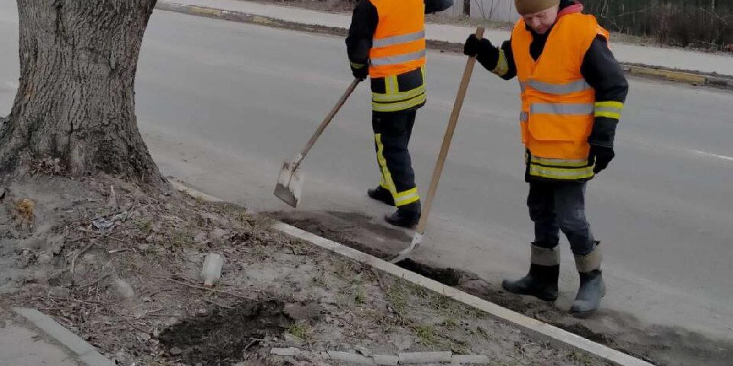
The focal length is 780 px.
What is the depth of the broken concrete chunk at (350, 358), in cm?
335.2
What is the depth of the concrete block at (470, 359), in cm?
345.1
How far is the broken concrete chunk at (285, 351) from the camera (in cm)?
333.0
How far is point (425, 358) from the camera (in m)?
3.398
